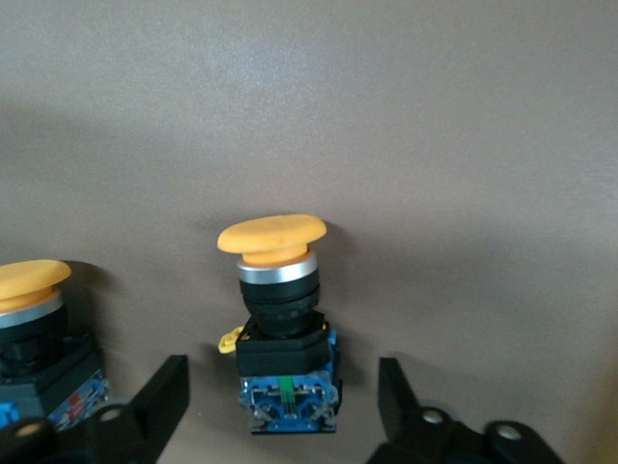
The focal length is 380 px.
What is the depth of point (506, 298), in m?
0.150
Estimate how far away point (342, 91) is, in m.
0.143
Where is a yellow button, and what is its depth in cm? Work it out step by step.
Location: (271, 241)
Edge pixels: (220, 248), (325, 233)
Apparent size = √((325 − 220)² + (248 − 233)²) = 106 px
Actual size ≈ 3.7 cm
Depth = focal length × actual size / apparent size = 380 × 3.7 / 106 = 13.3 cm
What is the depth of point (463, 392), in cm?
15.8
